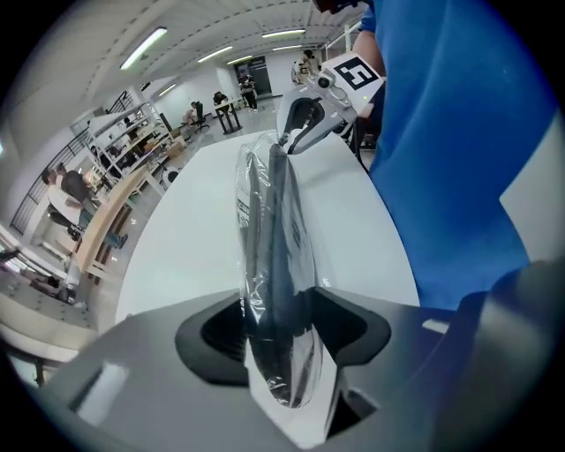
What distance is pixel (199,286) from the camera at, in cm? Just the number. 20.1
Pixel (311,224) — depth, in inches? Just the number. 9.2
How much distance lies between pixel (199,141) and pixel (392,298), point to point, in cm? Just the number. 489.7
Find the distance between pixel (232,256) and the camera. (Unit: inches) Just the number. 8.9
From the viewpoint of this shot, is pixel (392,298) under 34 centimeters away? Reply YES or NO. YES
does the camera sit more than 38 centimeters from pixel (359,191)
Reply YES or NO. NO
